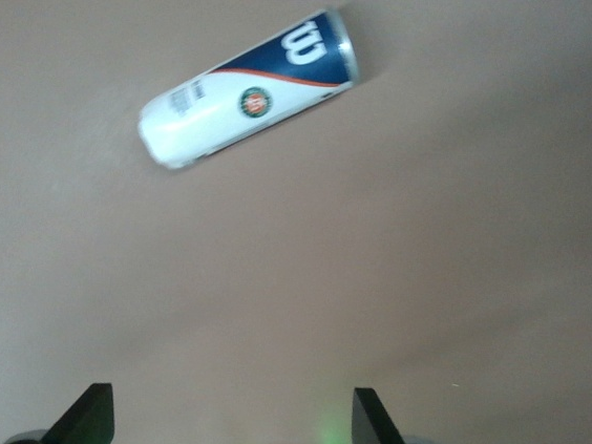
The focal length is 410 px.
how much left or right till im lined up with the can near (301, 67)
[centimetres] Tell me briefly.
From here, 4.8 centimetres right.

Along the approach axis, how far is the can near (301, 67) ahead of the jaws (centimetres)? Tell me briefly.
21.5 centimetres ahead.

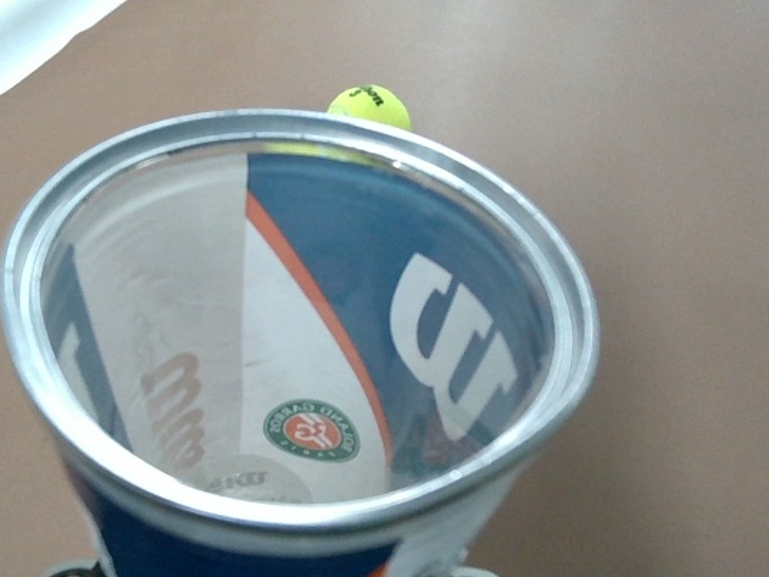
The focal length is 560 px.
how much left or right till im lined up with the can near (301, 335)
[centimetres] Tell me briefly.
From here, 0.7 centimetres right.

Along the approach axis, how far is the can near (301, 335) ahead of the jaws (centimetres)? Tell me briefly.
0.7 centimetres ahead.

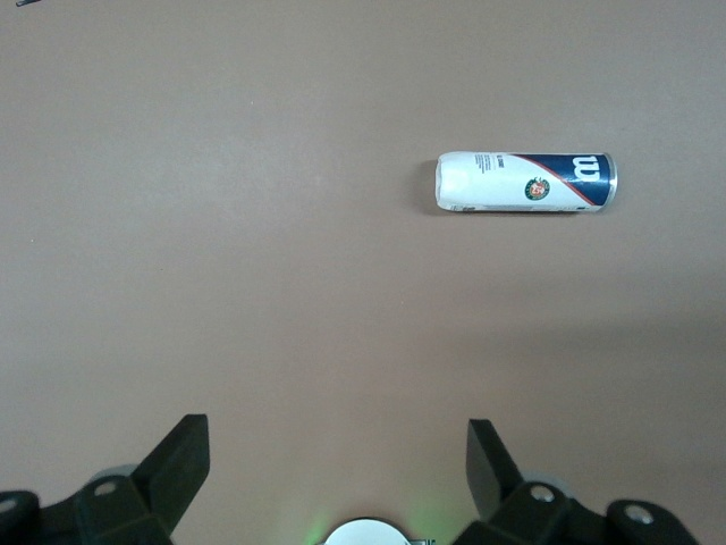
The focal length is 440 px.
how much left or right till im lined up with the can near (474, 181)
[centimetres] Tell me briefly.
From here, 14.2 centimetres right.

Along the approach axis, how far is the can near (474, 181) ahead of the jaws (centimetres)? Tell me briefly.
38.9 centimetres ahead.

